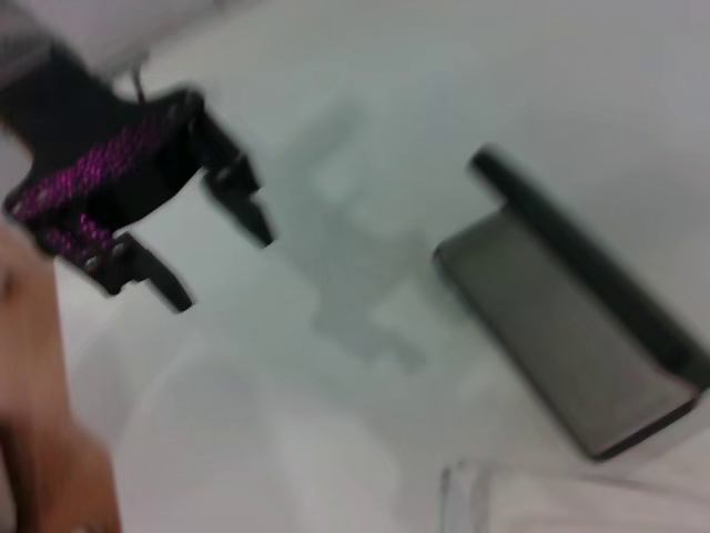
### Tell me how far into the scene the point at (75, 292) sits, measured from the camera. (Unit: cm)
approx. 52.4cm

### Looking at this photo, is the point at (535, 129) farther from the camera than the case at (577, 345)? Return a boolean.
true

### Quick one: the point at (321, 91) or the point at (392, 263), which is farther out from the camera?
the point at (321, 91)

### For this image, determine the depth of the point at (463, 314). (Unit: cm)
approx. 41.8cm

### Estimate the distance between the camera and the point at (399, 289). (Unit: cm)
approx. 43.9cm

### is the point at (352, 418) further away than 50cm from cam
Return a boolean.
false

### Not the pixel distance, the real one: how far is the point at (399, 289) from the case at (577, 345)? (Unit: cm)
approx. 11.7cm

